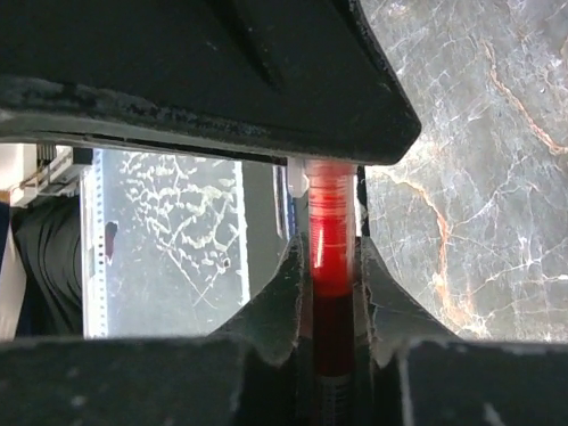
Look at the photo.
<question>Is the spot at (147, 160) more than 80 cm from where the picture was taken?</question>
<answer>no</answer>
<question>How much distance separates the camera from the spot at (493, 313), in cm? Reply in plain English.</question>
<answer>The spot at (493, 313) is at a depth of 20 cm.</answer>
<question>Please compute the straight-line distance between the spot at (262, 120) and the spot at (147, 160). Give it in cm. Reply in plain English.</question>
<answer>The distance of the spot at (262, 120) from the spot at (147, 160) is about 46 cm.</answer>
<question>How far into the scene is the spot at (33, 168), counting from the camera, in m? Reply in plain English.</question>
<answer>The distance from the camera to the spot at (33, 168) is 0.88 m.</answer>
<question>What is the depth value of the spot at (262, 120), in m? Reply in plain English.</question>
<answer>The distance from the camera to the spot at (262, 120) is 0.08 m.</answer>
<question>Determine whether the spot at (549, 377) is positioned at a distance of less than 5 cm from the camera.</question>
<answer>yes</answer>
